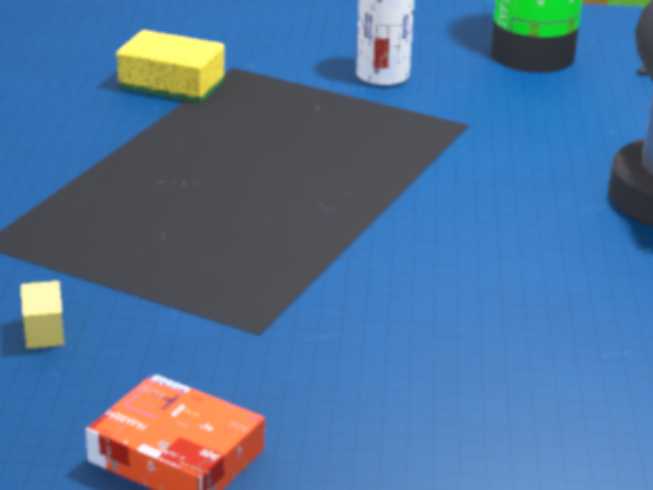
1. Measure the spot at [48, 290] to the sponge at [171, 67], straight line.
I'd say 0.4 meters.
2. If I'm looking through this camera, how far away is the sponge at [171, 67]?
Approximately 1.4 meters.
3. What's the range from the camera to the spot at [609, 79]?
1.5 meters or so.
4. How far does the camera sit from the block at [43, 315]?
Roughly 1.1 meters.
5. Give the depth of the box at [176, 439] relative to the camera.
The depth is 0.9 meters.
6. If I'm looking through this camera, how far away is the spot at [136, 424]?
It's roughly 1.0 meters from the lens.
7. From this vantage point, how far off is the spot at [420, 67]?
Looks like 1.5 meters.
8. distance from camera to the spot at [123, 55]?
I'd say 1.4 meters.
